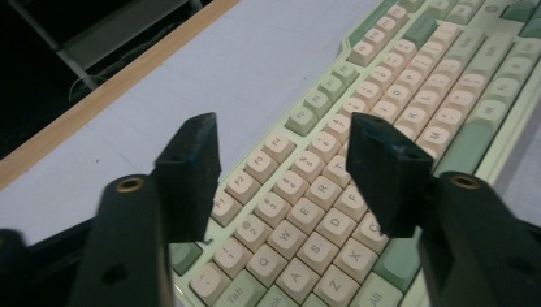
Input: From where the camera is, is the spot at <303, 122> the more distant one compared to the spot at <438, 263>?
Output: Yes
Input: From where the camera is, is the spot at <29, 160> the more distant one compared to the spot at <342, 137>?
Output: Yes
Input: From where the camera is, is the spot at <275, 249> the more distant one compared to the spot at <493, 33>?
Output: No
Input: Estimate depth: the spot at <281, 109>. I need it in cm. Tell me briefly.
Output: About 27.2 centimeters from the camera.
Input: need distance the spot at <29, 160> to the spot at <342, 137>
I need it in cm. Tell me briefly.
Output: That's roughly 38.5 centimeters.
